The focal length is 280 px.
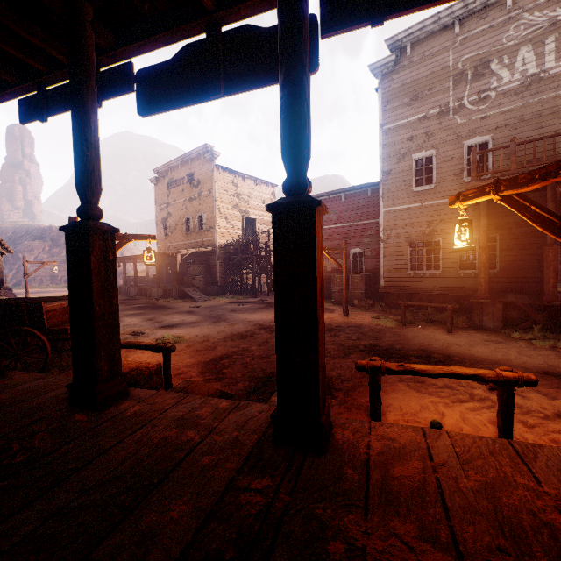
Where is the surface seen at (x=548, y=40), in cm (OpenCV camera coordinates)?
(967, -866, 1013)

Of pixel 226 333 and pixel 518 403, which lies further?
pixel 226 333

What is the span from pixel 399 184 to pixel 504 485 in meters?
14.1

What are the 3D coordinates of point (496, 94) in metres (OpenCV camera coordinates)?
(8.55, -7.37, 11.10)

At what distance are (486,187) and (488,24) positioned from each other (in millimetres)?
13591

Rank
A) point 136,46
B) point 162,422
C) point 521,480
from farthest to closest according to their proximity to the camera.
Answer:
point 136,46 > point 162,422 > point 521,480

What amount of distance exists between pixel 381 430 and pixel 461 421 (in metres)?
2.77

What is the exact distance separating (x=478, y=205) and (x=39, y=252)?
229 ft

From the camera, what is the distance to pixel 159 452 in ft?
6.11

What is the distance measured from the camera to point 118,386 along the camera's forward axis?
2.70 m

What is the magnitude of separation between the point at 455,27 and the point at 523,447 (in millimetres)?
16429

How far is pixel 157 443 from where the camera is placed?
196 cm

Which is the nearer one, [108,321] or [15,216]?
[108,321]

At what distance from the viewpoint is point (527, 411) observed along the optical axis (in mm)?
4156

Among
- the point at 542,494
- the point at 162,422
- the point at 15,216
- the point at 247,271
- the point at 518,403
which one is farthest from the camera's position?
the point at 15,216

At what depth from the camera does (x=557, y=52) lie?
394 inches

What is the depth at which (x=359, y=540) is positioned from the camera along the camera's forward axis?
123cm

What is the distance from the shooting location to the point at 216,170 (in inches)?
936

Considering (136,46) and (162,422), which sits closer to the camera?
(162,422)

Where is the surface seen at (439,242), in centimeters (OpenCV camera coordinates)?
(723, -173, 1275)

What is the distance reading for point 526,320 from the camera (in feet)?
29.1

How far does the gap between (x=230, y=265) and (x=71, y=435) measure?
856 inches

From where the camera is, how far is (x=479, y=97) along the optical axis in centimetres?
1144
